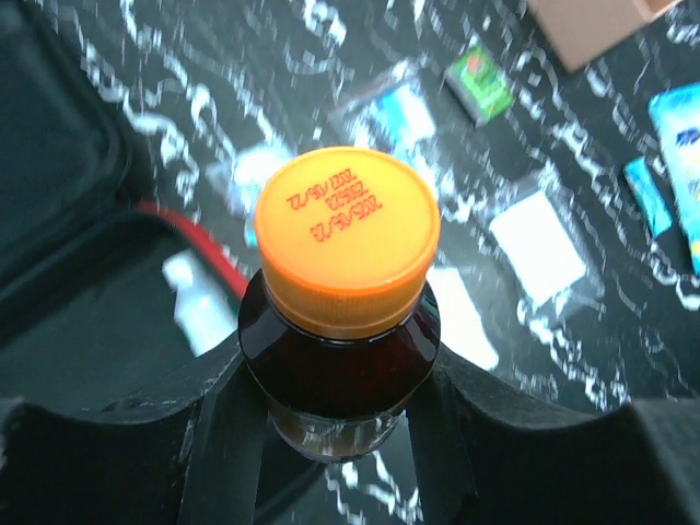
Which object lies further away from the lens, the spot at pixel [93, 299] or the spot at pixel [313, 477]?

The spot at pixel [93, 299]

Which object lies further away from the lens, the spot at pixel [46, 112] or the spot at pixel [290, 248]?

The spot at pixel [46, 112]

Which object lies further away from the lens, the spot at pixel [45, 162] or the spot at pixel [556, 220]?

The spot at pixel [556, 220]

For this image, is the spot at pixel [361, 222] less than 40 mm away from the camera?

No

